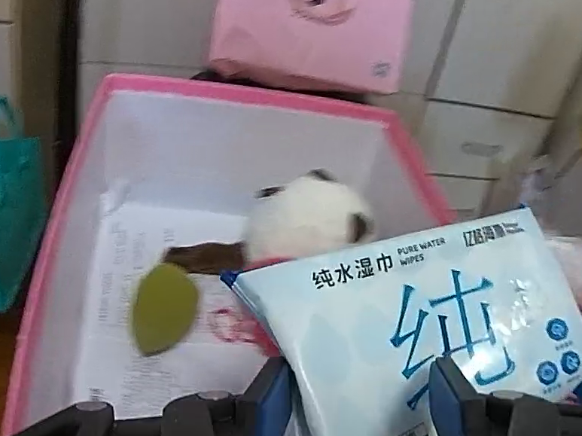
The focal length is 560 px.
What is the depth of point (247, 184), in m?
0.403
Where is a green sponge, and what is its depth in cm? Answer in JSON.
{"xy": [165, 299], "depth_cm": 30.1}
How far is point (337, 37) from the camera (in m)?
0.867
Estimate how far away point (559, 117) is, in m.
1.249
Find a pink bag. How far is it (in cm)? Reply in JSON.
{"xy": [312, 7], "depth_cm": 84.4}
